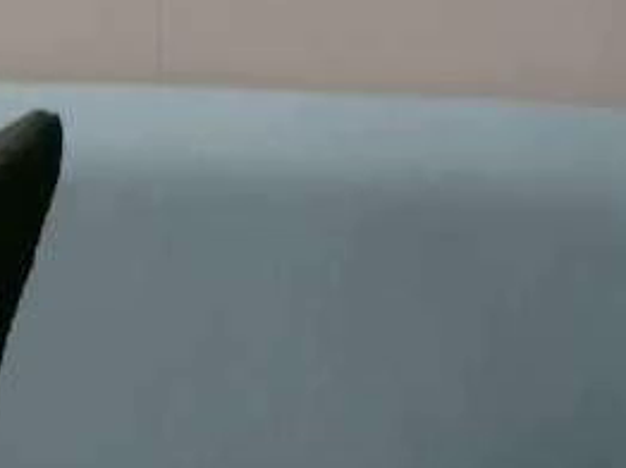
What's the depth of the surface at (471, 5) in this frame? 0.733 m
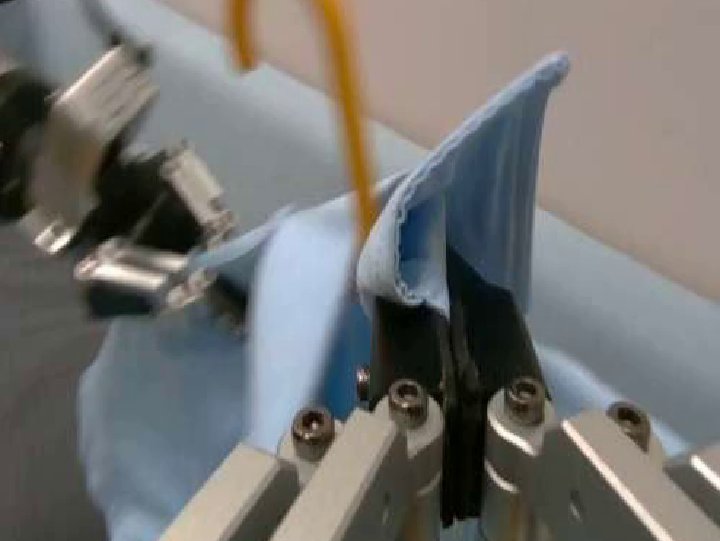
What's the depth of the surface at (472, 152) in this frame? 0.123 m
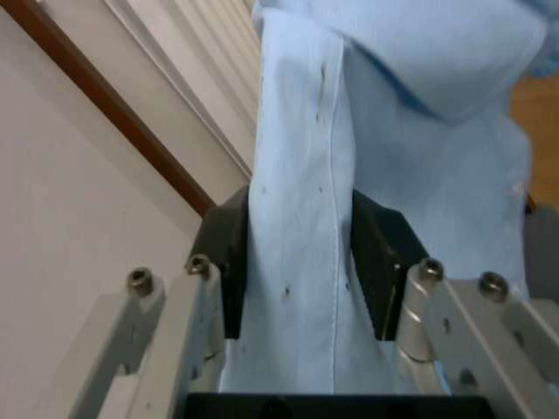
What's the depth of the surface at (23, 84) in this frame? 0.557 m
